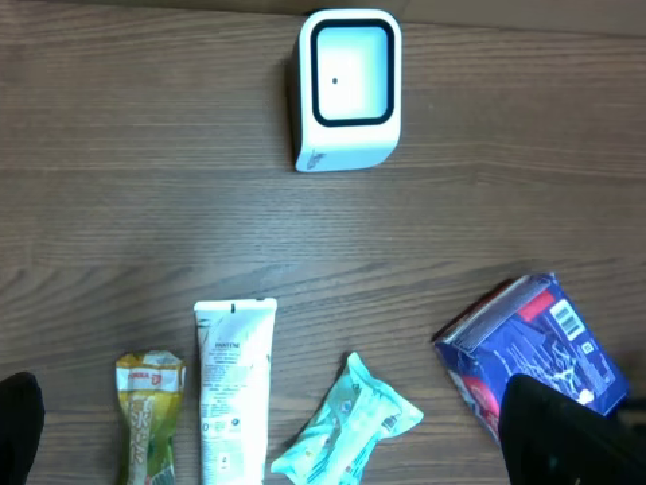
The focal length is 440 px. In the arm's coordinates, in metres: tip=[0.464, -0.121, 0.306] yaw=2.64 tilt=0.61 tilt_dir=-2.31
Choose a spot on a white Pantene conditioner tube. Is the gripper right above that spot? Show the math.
White Pantene conditioner tube: pixel (233, 322)
Going straight down, the gripper lands at: (208, 326)
Error right in the picture ~ 0.021 m
Error up in the picture ~ 0.003 m
Picture right, in the arm's axes = (cos(yaw), sin(yaw)) = (cos(2.64), sin(2.64)) = (-0.877, 0.481)
Picture up, in the arm's axes = (-sin(yaw), cos(yaw)) = (-0.481, -0.877)
Move = error right * picture right + error up * picture up = 0.021 * (-0.877, 0.481) + 0.003 * (-0.481, -0.877) = (-0.020, 0.007) m
Target = tip + move = (0.464, -0.121) + (-0.020, 0.007) = (0.444, -0.114) m
Distance to move = sqrt((-0.020)**2 + 0.007**2) = 0.021 m
Lined up (within 0.02 m)? 0.021 >= 0.02, so no
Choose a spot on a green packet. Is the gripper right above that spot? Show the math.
Green packet: pixel (150, 372)
Going straight down, the gripper lands at: (208, 326)
Error right in the picture ~ -0.047 m
Error up in the picture ~ -0.035 m
Picture right, in the arm's axes = (cos(yaw), sin(yaw)) = (cos(2.64), sin(2.64)) = (-0.877, 0.481)
Picture up, in the arm's axes = (-sin(yaw), cos(yaw)) = (-0.481, -0.877)
Move = error right * picture right + error up * picture up = -0.047 * (-0.877, 0.481) + (-0.035) * (-0.481, -0.877) = (0.058, 0.008) m
Target = tip + move = (0.464, -0.121) + (0.058, 0.008) = (0.522, -0.113) m
Distance to move = sqrt(0.058**2 + 0.008**2) = 0.059 m
Lined up (within 0.02 m)? 0.059 >= 0.02, so no
